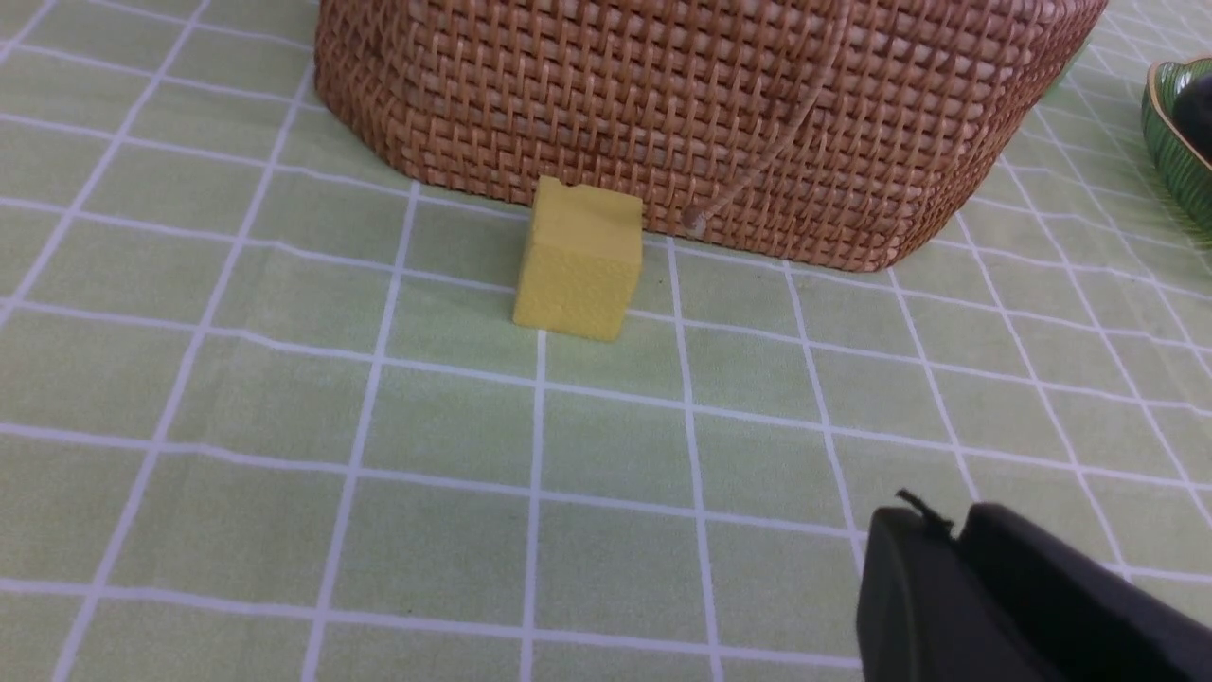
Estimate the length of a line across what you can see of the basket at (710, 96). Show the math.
Physical size: about 23.0 cm
Opposite edges: (358, 135), (1012, 135)
Size in the image = 1012 - 358 = 654 px
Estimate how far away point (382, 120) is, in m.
0.28
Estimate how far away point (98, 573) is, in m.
0.18
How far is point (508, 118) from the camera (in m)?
0.27
